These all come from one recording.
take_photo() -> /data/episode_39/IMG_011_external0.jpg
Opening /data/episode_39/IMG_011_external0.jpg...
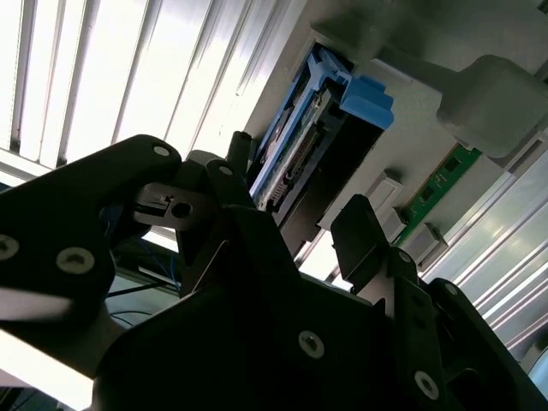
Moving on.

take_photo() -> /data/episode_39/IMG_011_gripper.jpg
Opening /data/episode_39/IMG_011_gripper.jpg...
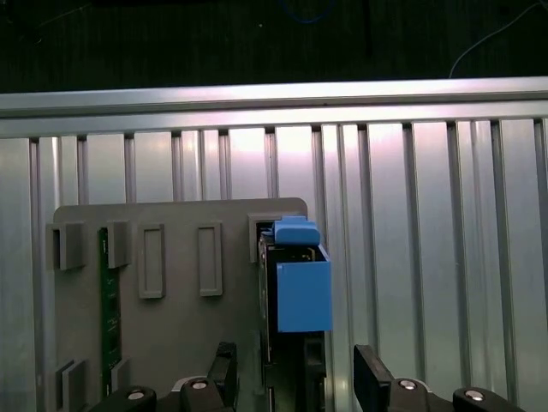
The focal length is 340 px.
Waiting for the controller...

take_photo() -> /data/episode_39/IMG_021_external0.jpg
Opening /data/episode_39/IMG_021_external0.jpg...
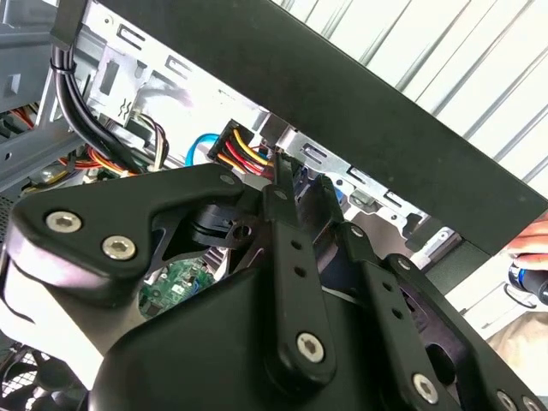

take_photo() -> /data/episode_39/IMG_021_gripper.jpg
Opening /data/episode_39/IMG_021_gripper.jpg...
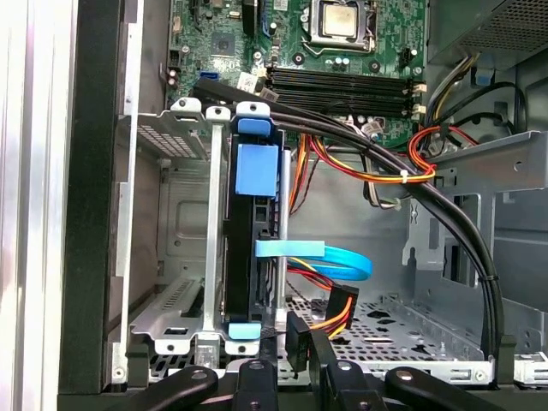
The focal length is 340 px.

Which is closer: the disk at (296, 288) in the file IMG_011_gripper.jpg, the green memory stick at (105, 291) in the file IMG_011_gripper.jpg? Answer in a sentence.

The disk is the nearer one.

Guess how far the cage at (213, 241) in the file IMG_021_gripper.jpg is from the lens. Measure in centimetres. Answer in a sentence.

Its depth is about 17.6 cm.

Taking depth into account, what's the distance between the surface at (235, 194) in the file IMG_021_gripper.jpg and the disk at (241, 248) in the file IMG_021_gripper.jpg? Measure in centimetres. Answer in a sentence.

I get 2.8 cm.

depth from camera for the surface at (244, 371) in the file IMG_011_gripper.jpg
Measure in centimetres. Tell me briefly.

Close to 27.4 cm.

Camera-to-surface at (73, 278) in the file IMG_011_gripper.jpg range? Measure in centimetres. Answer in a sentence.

I'd estimate 27.0 cm.

